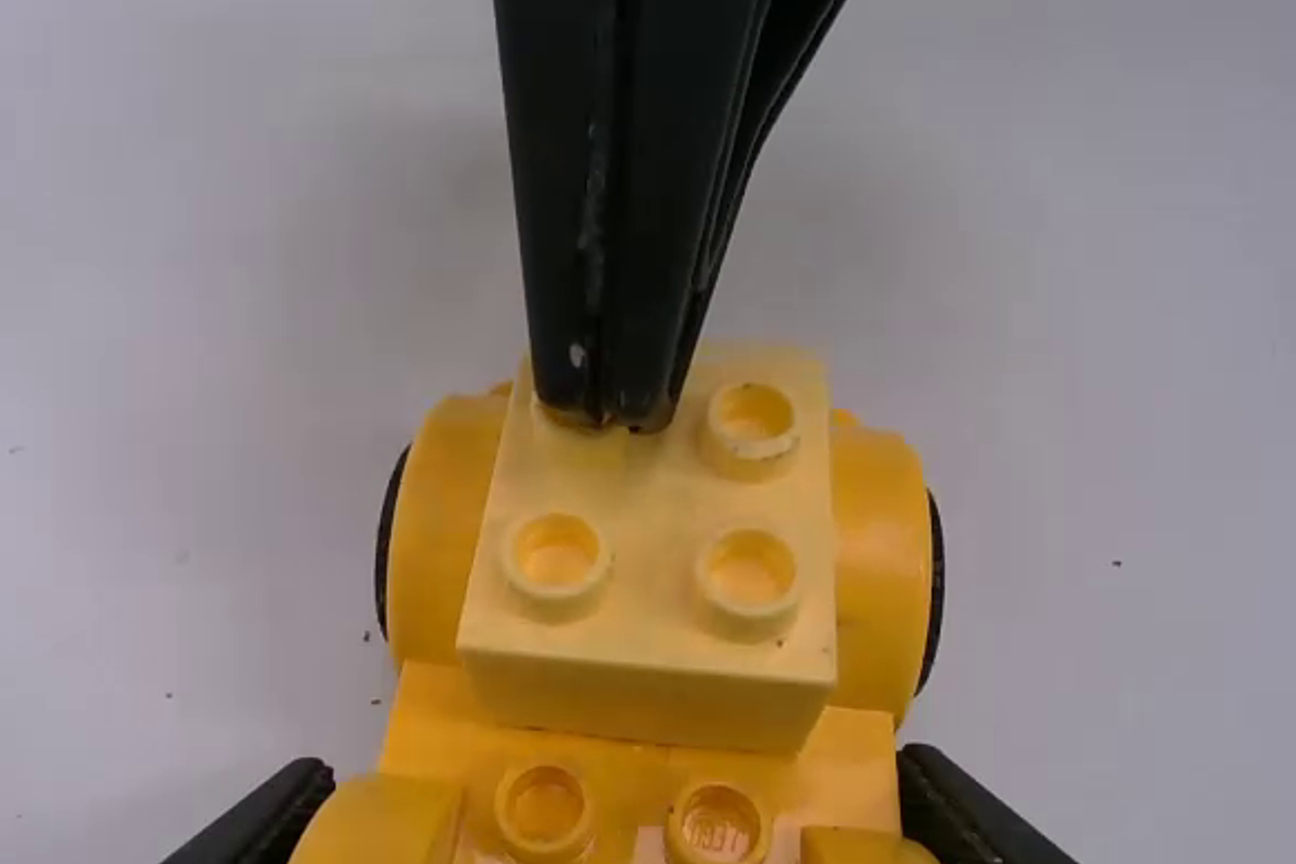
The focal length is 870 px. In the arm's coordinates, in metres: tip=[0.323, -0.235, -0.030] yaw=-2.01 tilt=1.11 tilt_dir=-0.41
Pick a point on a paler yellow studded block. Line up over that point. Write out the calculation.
Paler yellow studded block: pixel (652, 625)
Going straight down, the gripper lands at: (608, 802)
Offset right in the image: about 0.005 m
Offset up in the image: about 0.005 m
Image right, in the arm's axes = (cos(yaw), sin(yaw)) = (cos(-2.01), sin(-2.01)) = (-0.425, -0.905)
Image up, in the arm's axes = (-sin(yaw), cos(yaw)) = (0.905, -0.425)
Move = offset right * image right + offset up * image up = 0.005 * (-0.425, -0.905) + 0.005 * (0.905, -0.425) = (0.002, -0.007) m
Goal = tip + move = (0.323, -0.235) + (0.002, -0.007) = (0.325, -0.242) m
Distance to move = sqrt(0.002^2 + (-0.007)^2) = 0.007 m
Already lined up (within 0.02 m)? 0.007 < 0.02, so yes
